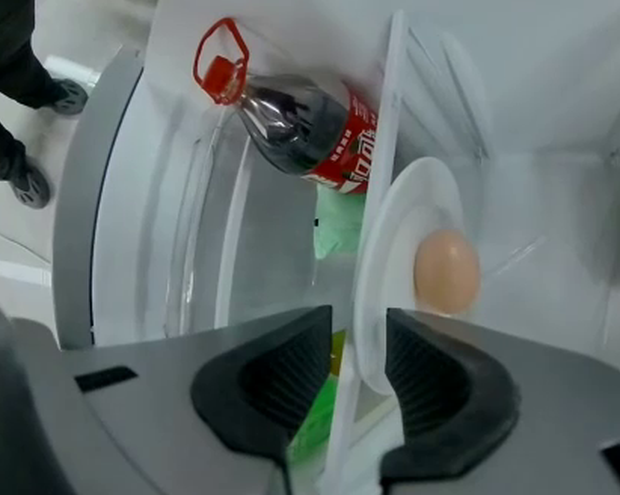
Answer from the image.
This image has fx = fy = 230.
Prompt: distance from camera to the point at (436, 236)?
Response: Around 130 millimeters

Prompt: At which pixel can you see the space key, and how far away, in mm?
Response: Can't see any space key

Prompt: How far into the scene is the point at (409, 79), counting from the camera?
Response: Around 154 millimeters

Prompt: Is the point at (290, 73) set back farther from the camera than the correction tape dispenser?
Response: Not in frame

